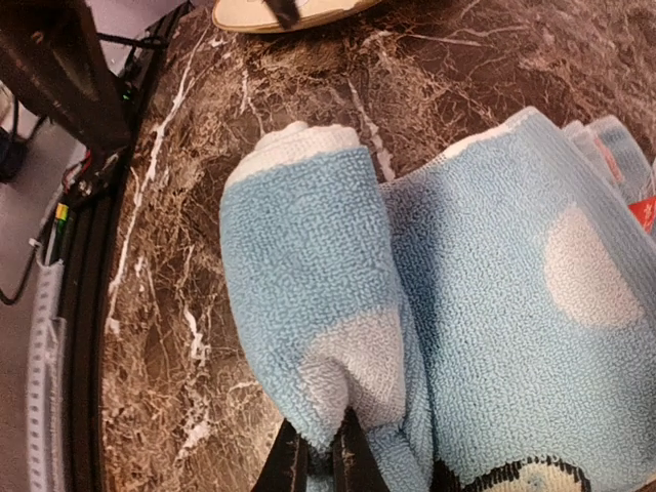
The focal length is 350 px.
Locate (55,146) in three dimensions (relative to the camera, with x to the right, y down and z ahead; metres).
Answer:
(-0.353, -0.136, 0.368)

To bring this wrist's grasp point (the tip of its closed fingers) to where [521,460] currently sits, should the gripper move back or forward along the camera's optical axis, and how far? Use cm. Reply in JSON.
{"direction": "back", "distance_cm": 2.2}

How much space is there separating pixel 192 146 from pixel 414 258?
0.561ft

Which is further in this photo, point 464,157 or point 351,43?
point 351,43

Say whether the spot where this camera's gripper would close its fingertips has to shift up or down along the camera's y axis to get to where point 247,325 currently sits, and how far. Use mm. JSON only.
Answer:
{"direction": "up", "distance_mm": 32}

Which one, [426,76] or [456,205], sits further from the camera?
[426,76]

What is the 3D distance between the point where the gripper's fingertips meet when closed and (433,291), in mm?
53

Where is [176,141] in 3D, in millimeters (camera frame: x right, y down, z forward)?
(-100, -75, 228)

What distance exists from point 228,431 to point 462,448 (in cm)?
9.8

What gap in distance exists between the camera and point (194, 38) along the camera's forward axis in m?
0.298

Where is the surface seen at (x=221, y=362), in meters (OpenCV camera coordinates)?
(-0.043, 0.052, 0.148)

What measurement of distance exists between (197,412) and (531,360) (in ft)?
0.455

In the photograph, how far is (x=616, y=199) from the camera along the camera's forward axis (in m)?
0.085

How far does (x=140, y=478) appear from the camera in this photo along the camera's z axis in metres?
0.143

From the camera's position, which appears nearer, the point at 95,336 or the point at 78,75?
the point at 78,75

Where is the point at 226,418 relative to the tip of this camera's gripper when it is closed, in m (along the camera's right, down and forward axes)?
(-0.041, 0.023, 0.044)

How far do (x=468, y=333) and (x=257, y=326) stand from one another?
0.061 m

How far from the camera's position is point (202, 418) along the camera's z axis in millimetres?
142

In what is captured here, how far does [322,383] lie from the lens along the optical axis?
0.253 feet

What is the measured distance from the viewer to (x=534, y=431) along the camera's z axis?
0.242ft

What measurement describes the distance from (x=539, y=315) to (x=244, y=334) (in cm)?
8.4

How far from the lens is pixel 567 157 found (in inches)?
3.90

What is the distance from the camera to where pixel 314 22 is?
18.6cm

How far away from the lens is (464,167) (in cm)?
11.9

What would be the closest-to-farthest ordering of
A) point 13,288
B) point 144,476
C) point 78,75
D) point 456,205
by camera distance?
1. point 78,75
2. point 456,205
3. point 144,476
4. point 13,288

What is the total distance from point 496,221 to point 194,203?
6.24 inches

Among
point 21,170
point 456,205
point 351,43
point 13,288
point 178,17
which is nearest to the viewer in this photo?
point 456,205
